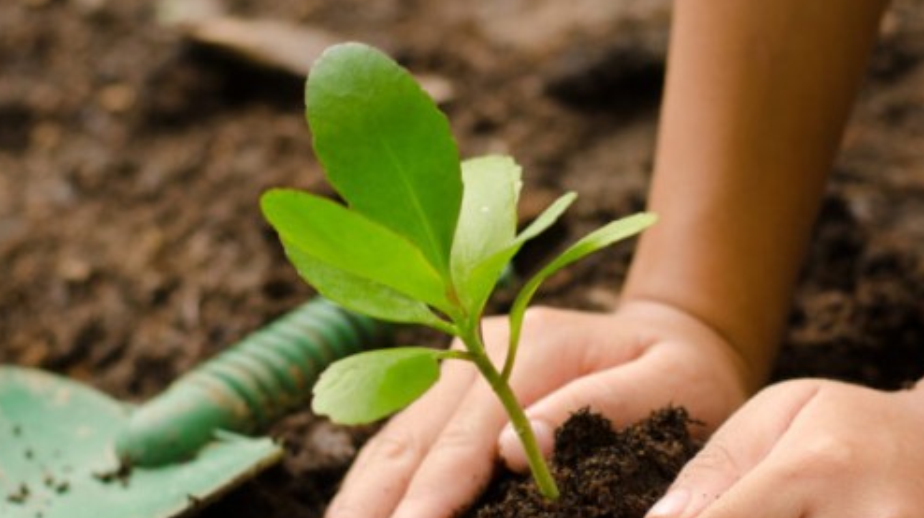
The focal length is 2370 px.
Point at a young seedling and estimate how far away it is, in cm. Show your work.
Location: (412, 238)
Edge pixels: (341, 47), (547, 496)
Size in pixels = √((547 - 341)² + (496 - 47)²) = 494 px
Physical size ≈ 12.7 cm
Distance = focal length × physical size / size in pixels = 2370 × 12.7 / 494 = 60.9 cm
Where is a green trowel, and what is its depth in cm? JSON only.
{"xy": [75, 457], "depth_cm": 78.4}
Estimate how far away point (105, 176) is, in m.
1.012
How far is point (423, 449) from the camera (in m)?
0.718
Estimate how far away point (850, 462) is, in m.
0.663
